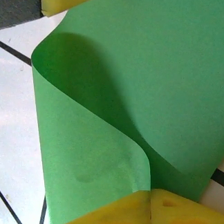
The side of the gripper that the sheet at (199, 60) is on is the right.
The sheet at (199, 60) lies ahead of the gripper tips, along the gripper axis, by 1.5 centimetres.
